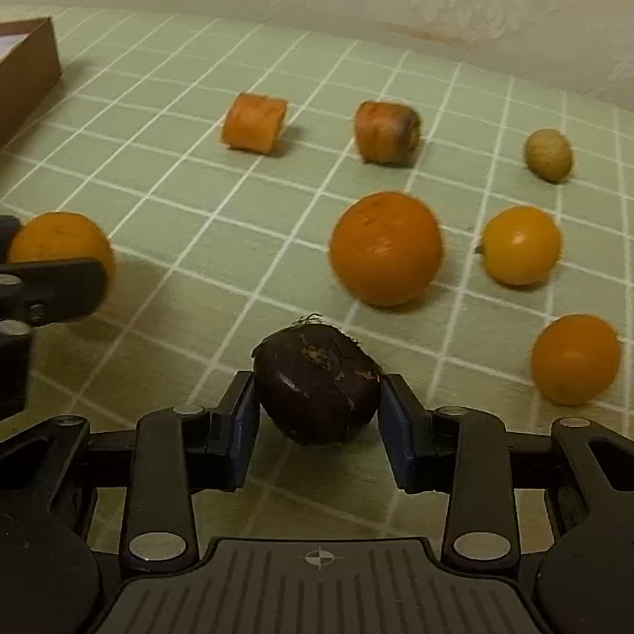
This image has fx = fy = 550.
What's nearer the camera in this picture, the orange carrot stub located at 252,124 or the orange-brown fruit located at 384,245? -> the orange-brown fruit
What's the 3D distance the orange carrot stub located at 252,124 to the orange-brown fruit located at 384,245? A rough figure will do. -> 11 centimetres
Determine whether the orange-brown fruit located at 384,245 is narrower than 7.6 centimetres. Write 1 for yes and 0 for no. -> 1
